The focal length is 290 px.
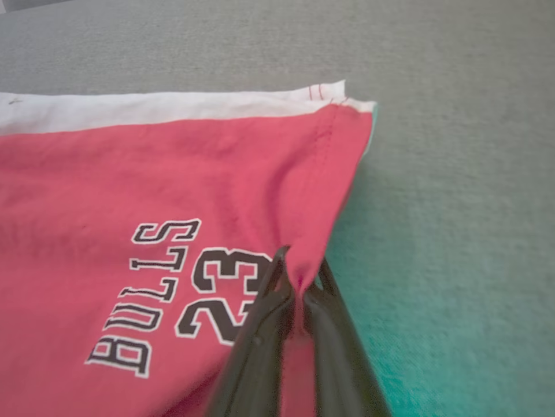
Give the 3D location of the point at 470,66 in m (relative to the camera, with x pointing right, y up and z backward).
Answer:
(0.110, 0.081, -0.158)

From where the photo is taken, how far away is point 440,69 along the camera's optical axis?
15.9 cm

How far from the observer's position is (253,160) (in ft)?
0.439

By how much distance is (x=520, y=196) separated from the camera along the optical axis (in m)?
0.120

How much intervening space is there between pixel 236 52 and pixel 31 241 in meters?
0.149

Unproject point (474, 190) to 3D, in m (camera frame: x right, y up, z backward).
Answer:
(0.089, 0.008, -0.123)

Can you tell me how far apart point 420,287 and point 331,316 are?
0.199 feet

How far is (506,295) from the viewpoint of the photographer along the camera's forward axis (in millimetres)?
104

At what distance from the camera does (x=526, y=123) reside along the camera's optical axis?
0.136 meters

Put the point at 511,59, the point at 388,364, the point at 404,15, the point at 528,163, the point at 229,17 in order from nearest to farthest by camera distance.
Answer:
the point at 388,364 → the point at 528,163 → the point at 511,59 → the point at 404,15 → the point at 229,17

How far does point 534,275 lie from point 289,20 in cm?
20.1

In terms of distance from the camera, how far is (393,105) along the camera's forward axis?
5.90 inches

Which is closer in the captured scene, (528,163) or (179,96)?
(528,163)

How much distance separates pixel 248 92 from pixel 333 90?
47 millimetres

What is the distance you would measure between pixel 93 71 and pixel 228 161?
131mm

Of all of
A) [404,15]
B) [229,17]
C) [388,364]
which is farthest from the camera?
[229,17]

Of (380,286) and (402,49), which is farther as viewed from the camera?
(402,49)

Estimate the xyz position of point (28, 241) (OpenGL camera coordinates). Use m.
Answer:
(-0.108, -0.014, -0.126)

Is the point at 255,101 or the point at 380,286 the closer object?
the point at 380,286

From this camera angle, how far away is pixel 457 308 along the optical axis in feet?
0.342

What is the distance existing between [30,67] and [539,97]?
0.323 meters

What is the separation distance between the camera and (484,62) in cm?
15.9

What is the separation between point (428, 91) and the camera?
0.152 m
